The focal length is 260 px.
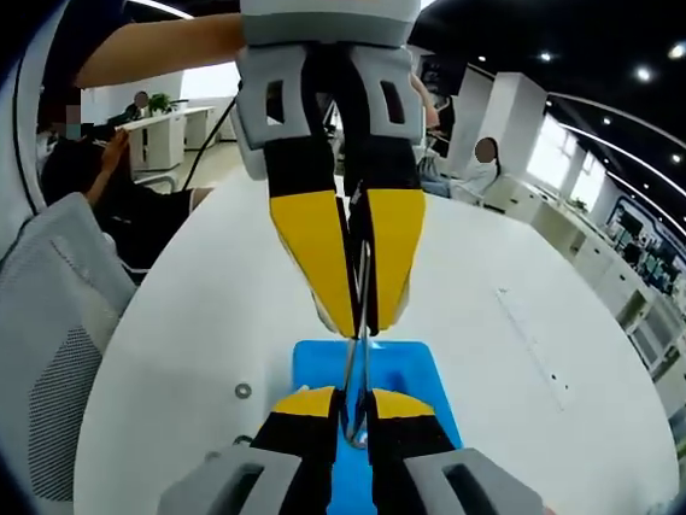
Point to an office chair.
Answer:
(28, 343)

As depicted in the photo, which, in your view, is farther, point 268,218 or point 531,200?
point 531,200

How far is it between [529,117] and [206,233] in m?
4.638

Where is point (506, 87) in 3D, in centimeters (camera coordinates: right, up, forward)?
(253.8, 279.5, 276.5)

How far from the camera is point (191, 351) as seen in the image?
216 mm

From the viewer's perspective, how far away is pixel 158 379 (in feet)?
0.585

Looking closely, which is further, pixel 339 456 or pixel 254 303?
pixel 254 303

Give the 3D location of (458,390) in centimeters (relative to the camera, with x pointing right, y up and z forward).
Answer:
(12.9, -14.7, 23.6)

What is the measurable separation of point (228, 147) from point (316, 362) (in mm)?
4415

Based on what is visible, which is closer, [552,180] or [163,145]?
[163,145]

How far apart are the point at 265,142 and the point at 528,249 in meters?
0.840

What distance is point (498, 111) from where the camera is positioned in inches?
120.52

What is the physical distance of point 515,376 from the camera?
0.841 ft

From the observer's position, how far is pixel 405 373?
228 mm

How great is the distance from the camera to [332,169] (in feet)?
0.264

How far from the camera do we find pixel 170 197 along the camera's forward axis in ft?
2.658

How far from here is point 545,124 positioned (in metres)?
3.059

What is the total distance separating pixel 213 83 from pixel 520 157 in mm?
5263
